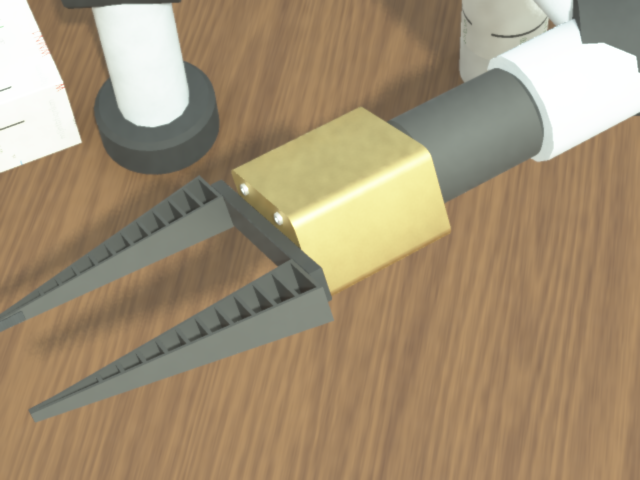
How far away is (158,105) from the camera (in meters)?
0.93

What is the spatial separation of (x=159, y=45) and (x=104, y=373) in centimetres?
42.2

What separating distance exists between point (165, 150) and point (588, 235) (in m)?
0.29

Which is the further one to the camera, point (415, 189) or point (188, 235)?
point (188, 235)

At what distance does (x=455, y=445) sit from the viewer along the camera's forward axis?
0.84 m

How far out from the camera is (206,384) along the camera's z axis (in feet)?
2.87

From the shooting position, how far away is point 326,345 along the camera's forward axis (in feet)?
2.91

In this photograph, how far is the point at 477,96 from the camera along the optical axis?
57.2 centimetres

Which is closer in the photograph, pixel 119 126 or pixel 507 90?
pixel 507 90

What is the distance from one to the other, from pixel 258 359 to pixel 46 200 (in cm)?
20.0

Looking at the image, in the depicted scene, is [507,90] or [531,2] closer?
[507,90]

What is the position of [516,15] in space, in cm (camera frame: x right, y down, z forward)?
(13.1, -15.0, 92.2)

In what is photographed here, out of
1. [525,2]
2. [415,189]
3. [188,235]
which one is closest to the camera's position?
[415,189]

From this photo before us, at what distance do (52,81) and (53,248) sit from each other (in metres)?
0.11

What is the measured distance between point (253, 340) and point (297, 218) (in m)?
0.05

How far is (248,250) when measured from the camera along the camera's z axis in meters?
0.93

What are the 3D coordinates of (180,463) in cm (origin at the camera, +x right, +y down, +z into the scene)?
(-8.5, 13.6, 84.4)

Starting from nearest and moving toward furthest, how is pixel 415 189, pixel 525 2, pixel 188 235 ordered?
pixel 415 189 → pixel 188 235 → pixel 525 2

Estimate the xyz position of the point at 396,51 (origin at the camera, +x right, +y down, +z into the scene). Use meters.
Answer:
(0.057, -0.139, 1.024)

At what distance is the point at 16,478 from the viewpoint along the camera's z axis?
0.84 metres

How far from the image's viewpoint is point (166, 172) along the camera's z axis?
0.96 meters

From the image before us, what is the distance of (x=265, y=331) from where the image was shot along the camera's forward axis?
0.51 m

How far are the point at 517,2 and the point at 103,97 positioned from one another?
29.3 centimetres
